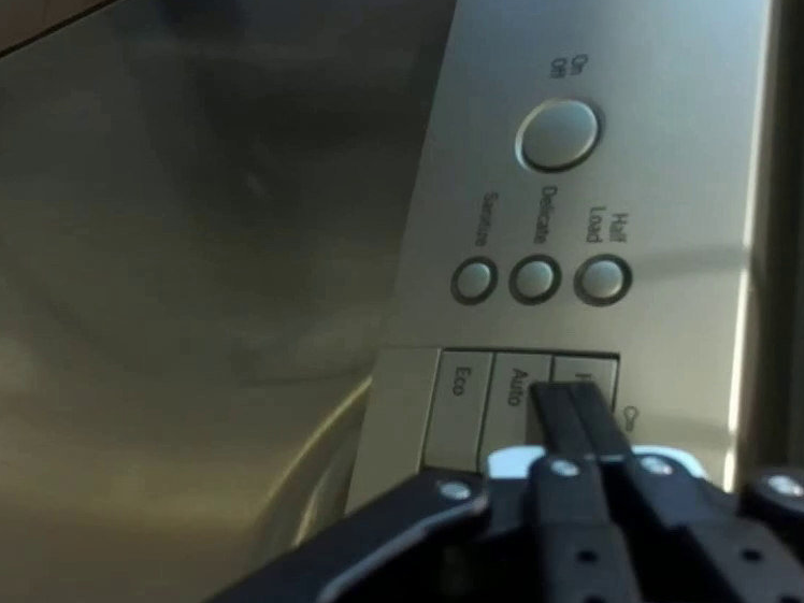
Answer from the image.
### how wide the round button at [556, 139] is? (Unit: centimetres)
about 2.1 cm

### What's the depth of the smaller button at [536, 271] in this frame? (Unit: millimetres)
about 194 mm

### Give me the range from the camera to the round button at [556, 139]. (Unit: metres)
about 0.205 m

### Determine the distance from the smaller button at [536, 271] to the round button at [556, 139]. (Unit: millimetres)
about 37 mm

